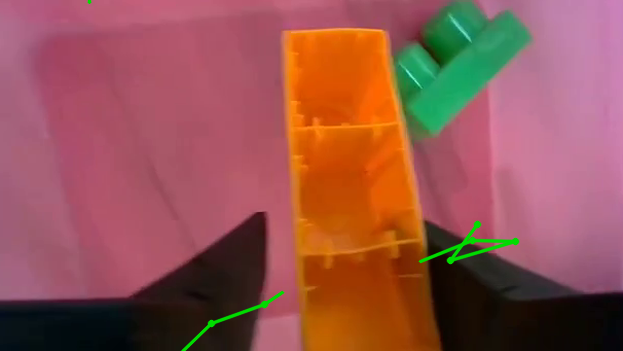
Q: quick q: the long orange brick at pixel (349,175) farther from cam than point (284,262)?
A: no
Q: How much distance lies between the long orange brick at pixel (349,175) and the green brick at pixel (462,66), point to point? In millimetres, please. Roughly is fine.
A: 87 millimetres
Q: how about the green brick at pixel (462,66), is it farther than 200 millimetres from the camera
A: no
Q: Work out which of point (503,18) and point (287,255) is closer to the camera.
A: point (503,18)
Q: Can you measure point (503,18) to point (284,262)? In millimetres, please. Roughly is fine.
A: 165 millimetres
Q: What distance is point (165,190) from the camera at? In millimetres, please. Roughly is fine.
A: 177 millimetres
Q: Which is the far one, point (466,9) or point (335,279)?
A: point (466,9)
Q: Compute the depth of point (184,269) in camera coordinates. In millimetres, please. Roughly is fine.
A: 68 millimetres
